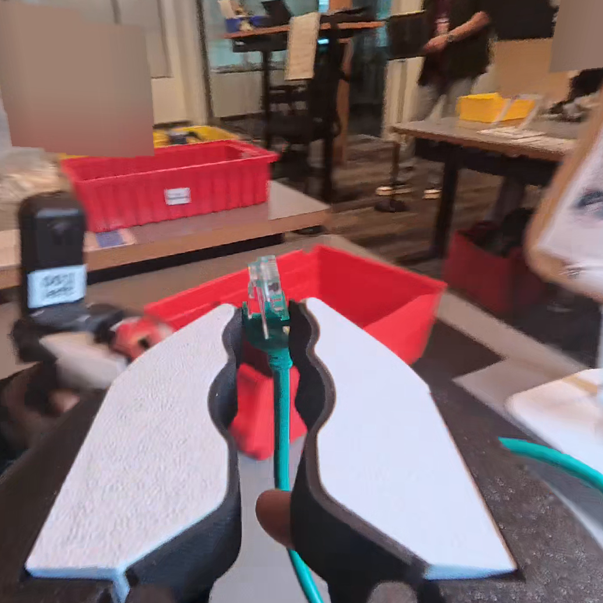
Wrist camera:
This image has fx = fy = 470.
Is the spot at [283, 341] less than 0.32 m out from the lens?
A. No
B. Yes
B
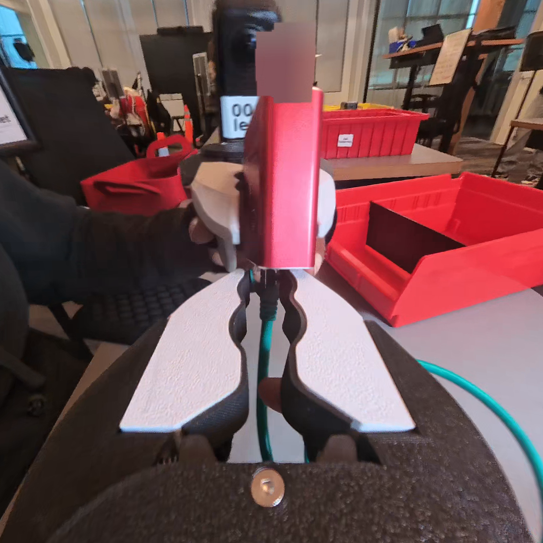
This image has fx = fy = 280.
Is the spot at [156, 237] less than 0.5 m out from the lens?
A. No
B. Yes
B
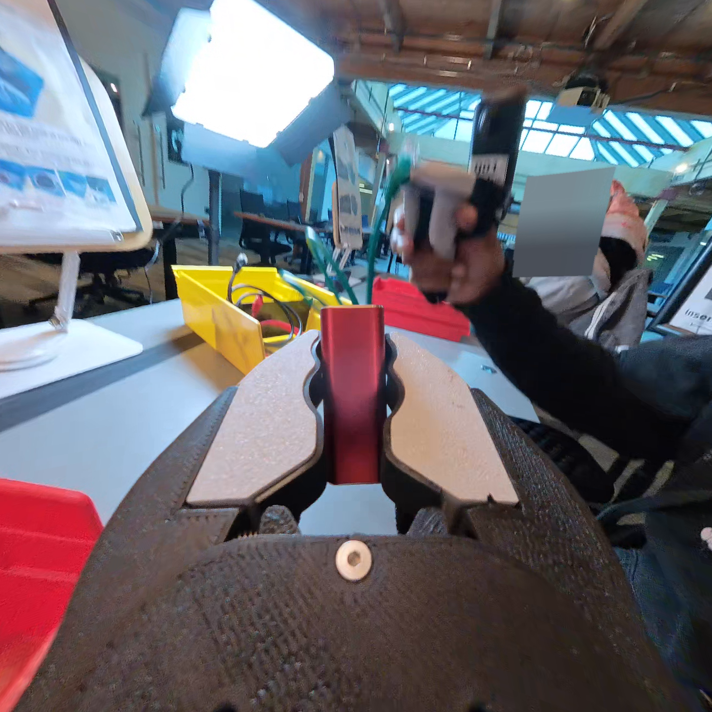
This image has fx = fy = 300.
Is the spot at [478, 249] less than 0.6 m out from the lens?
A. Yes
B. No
A
